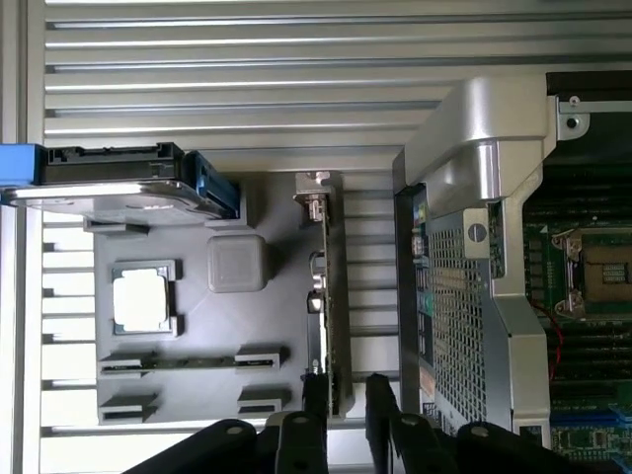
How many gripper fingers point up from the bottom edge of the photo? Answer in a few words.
Two fingers
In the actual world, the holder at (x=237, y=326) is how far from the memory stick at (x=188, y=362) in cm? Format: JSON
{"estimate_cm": 4.9}
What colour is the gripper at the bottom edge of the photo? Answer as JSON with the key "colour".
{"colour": "black"}
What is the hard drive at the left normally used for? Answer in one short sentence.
It is used to store computer data.
